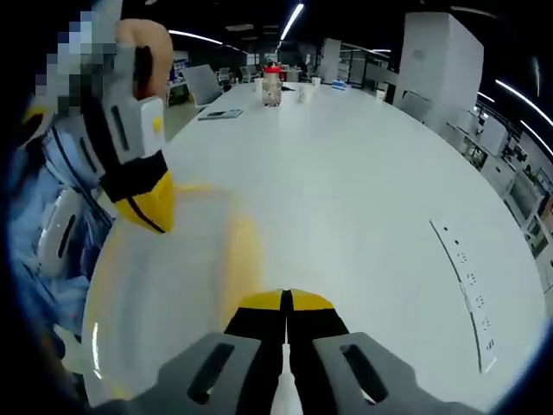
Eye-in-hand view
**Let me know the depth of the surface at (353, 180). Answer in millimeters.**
About 311 mm

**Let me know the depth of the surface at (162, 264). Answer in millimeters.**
About 178 mm

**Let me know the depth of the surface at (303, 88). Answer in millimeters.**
About 698 mm

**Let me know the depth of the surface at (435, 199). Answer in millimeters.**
About 295 mm

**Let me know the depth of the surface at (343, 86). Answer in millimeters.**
About 1271 mm

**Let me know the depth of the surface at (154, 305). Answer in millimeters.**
About 140 mm

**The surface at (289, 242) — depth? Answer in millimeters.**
About 214 mm

